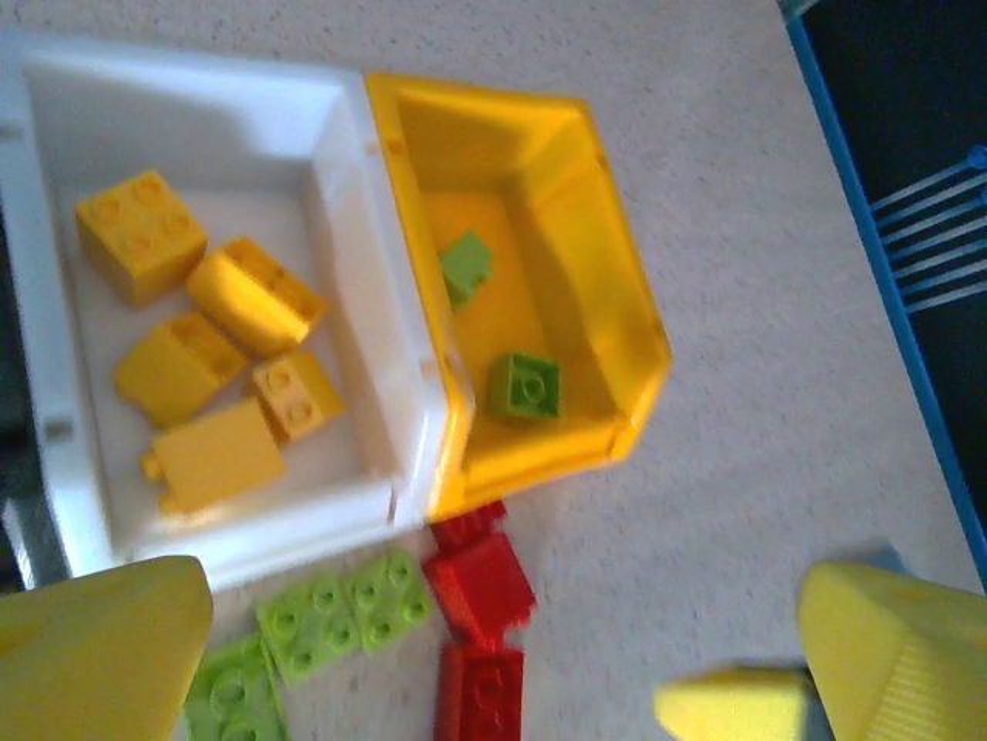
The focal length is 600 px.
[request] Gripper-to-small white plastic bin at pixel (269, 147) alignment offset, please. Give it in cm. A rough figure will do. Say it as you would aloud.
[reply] Left ten centimetres, then up four centimetres
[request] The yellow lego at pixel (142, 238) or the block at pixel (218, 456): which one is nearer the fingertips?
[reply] The block
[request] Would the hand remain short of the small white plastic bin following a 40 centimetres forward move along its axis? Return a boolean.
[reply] False
